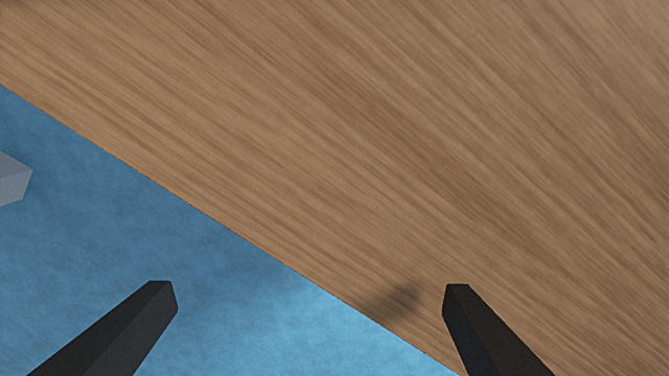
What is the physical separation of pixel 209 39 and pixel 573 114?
107 mm

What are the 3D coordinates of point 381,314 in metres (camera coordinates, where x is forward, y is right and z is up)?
(0.105, 0.019, -0.051)

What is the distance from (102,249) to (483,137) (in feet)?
4.190

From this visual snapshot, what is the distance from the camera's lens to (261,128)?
0.081 meters

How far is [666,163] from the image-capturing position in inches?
3.21

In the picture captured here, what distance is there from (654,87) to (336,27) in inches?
3.61

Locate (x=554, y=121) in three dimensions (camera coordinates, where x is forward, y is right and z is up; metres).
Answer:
(0.078, 0.066, 0.020)

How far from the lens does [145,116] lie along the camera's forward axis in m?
0.081

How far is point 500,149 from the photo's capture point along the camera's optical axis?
0.267ft

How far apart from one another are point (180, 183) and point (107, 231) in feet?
3.760

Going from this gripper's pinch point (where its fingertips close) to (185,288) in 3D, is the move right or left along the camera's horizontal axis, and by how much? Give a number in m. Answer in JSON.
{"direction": "left", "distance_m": 0.566}

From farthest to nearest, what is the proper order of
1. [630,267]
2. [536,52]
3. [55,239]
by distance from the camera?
[55,239] → [630,267] → [536,52]

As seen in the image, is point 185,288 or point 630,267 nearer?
point 630,267

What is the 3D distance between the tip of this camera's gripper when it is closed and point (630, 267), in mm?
117

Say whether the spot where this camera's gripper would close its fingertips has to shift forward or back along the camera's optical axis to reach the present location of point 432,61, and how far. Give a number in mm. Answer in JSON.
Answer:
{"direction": "back", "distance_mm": 19}

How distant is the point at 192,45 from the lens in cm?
7.4

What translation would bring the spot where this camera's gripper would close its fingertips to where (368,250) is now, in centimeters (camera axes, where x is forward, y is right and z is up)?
(0.3, 2.2, 1.6)

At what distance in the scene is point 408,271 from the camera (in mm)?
98

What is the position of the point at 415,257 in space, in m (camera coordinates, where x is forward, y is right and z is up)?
(0.096, 0.030, -0.025)

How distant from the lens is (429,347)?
0.363 ft

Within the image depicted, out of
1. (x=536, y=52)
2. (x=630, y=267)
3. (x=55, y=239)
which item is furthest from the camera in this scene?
(x=55, y=239)

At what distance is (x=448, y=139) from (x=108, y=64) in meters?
0.103

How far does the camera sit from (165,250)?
95.4 centimetres

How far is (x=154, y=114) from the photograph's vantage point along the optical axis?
0.081m

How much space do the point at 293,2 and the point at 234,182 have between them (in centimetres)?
5.5

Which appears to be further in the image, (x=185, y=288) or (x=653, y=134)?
(x=185, y=288)

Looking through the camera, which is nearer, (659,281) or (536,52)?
(536,52)
